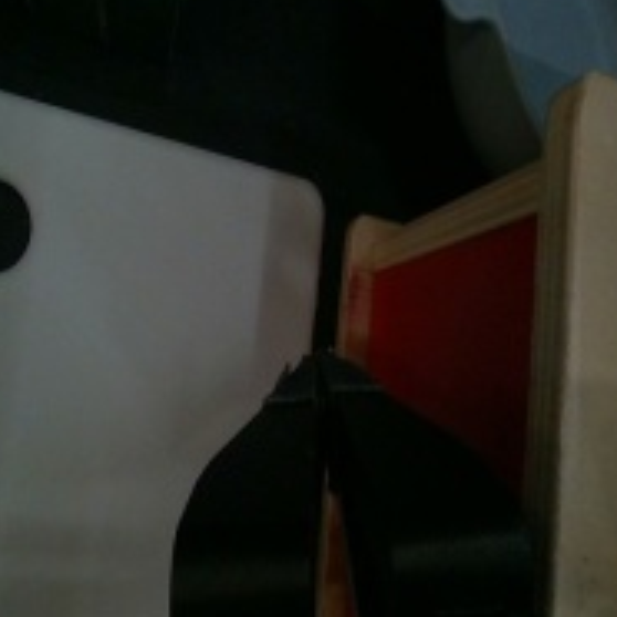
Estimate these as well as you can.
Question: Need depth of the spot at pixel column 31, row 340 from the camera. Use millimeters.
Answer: 175 millimeters.

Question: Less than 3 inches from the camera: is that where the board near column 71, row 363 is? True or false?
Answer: False.

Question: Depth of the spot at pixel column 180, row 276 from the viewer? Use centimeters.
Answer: 19.2 centimeters.

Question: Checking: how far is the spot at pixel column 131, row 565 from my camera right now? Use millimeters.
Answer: 176 millimeters.

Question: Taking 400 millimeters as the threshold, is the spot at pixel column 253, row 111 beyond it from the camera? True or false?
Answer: False.

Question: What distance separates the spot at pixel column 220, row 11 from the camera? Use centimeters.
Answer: 20.4 centimeters.

